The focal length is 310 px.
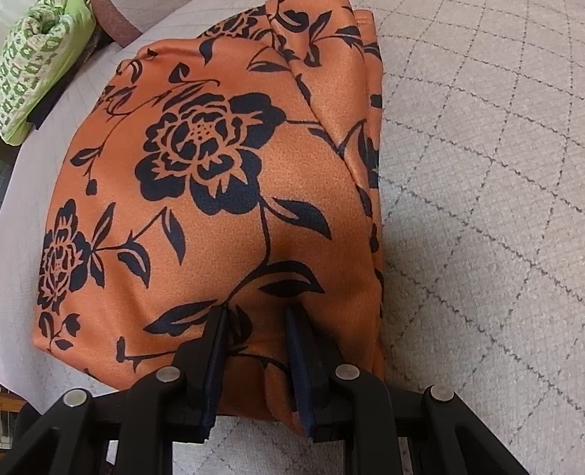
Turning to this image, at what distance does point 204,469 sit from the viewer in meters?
0.13

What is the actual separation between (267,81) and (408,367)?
144 millimetres

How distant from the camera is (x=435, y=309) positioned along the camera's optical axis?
116mm

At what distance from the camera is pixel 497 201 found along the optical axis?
117 millimetres

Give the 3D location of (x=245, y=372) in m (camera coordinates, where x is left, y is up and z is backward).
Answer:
(0.017, -0.052, -0.113)

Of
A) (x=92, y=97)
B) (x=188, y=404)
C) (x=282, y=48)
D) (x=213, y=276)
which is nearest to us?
(x=188, y=404)

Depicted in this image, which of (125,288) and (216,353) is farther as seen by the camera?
(125,288)

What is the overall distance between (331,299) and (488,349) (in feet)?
0.23

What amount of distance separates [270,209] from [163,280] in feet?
0.18

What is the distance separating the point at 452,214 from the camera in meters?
0.13

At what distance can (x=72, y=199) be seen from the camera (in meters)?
0.16

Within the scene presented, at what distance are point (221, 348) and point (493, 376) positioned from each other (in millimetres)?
104

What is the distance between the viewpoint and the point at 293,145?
0.406 ft

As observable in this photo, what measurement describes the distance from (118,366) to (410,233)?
0.15 meters

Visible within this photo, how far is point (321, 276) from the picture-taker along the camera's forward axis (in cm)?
11.4

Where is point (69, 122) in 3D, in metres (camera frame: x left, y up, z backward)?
(0.448, 0.237, -0.490)

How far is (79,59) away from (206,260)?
814mm

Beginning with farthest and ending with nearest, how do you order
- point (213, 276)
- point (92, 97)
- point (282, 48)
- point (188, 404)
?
point (92, 97), point (282, 48), point (213, 276), point (188, 404)

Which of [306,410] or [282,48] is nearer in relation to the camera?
[306,410]

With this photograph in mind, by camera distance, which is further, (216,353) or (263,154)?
(263,154)

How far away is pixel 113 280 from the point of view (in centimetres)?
13.1

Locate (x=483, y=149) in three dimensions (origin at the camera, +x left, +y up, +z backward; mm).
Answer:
(-93, 41, -126)

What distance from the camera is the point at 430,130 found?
14.4 centimetres
